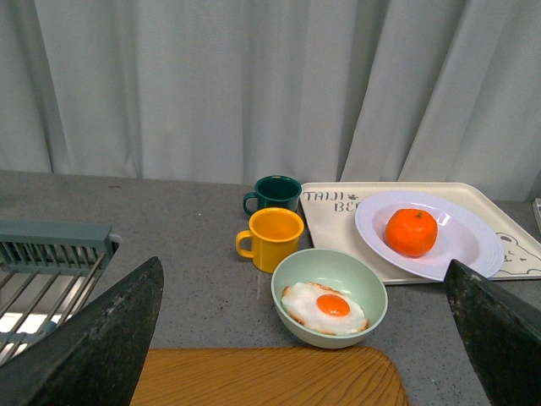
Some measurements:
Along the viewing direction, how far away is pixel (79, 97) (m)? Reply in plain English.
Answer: From the viewpoint of this photo, pixel (79, 97) is 0.599 m away.
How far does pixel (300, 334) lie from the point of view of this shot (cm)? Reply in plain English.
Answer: The distance between the lens and pixel (300, 334) is 36.4 cm.
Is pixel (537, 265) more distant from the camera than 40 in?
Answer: Nope.
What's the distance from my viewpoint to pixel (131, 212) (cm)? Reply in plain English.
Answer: Seen from the camera, pixel (131, 212) lies at a depth of 60.4 cm.
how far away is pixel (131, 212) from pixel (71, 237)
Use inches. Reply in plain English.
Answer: distance from pixel (71, 237) to pixel (131, 212) is roughly 4.2 in
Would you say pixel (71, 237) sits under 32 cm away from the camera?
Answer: Nope.
